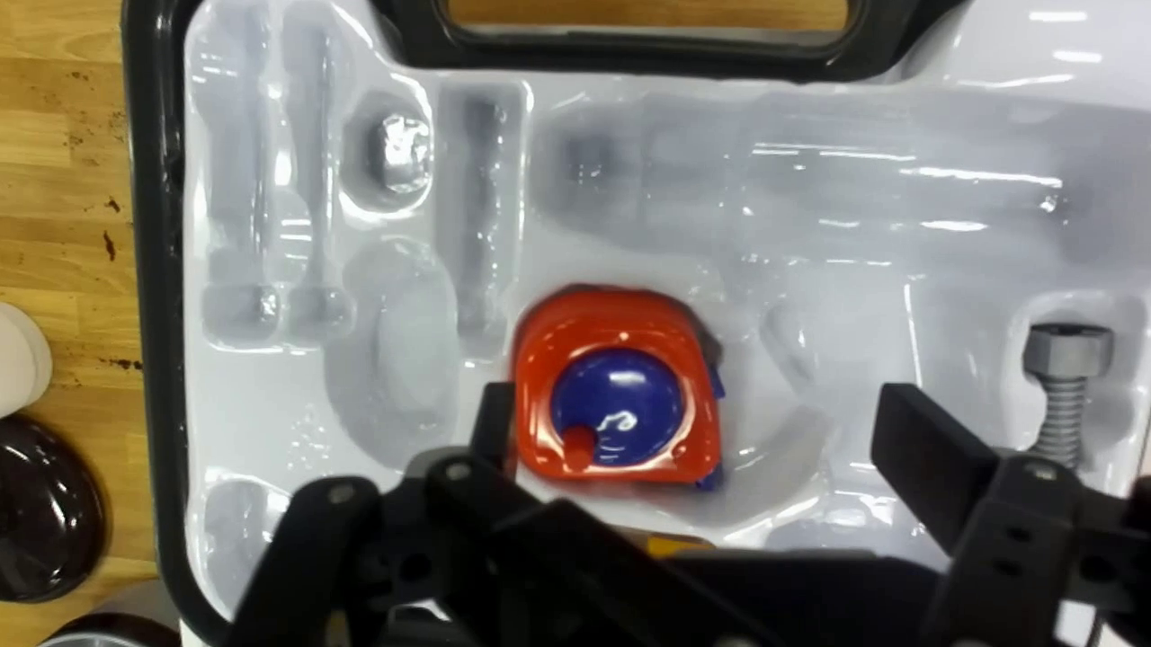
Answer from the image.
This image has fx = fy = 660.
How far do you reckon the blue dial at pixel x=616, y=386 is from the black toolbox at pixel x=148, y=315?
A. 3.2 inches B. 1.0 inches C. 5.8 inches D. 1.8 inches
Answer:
C
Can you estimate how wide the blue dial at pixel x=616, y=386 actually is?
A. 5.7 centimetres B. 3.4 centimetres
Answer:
B
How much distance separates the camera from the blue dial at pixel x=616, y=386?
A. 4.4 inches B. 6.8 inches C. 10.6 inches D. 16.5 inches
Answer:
B
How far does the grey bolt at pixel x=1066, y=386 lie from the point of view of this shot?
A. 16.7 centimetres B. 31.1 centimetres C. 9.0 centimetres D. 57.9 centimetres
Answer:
A
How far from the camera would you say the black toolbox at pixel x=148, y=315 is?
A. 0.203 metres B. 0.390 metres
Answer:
A
